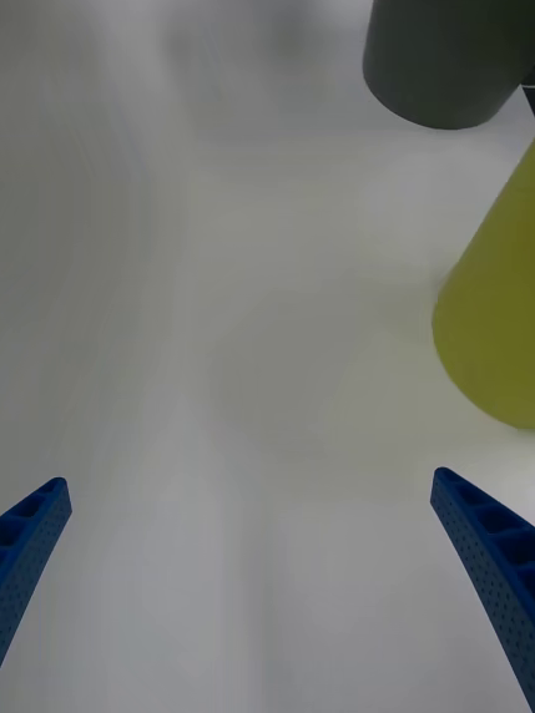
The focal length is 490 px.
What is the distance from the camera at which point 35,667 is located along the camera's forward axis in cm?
28.2

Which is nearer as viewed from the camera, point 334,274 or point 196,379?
point 196,379

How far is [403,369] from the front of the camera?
38.8cm

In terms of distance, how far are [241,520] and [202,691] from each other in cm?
10.0

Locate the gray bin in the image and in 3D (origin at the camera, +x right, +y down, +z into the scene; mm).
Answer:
[457,29], at (155, -267, 393)

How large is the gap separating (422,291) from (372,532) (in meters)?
0.20

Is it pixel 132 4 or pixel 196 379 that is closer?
pixel 196 379

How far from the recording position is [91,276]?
0.38 metres

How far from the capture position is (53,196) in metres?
0.41

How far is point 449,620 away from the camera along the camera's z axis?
0.32 meters

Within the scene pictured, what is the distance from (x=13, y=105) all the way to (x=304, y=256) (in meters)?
0.31

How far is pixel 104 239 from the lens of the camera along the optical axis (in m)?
0.40

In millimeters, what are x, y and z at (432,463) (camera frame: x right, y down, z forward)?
(120, 77, 361)

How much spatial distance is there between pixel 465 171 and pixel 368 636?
412mm

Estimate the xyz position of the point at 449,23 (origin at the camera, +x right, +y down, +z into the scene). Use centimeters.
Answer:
(14.8, -27.1, 39.1)

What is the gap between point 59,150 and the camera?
0.43m

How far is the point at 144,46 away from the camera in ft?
1.60

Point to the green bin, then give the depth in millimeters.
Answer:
[509, 318], 298 millimeters

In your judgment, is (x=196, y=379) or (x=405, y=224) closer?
(x=196, y=379)
